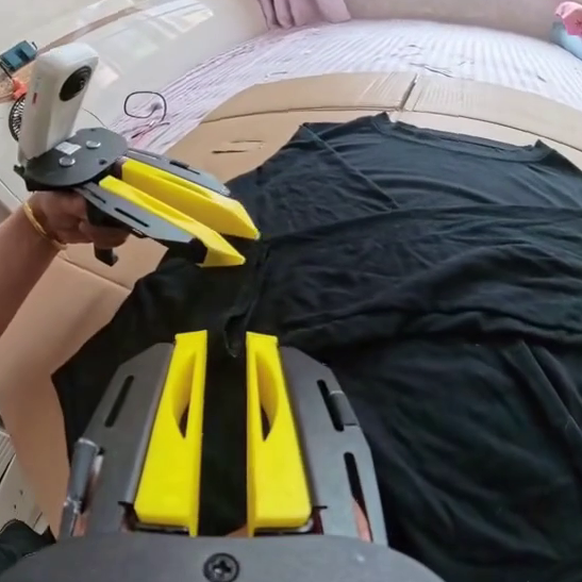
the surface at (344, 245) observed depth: 34.1 cm
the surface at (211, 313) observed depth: 32.2 cm
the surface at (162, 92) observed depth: 142.0 cm
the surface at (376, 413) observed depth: 21.6 cm
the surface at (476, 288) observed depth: 26.7 cm
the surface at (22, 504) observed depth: 76.3 cm
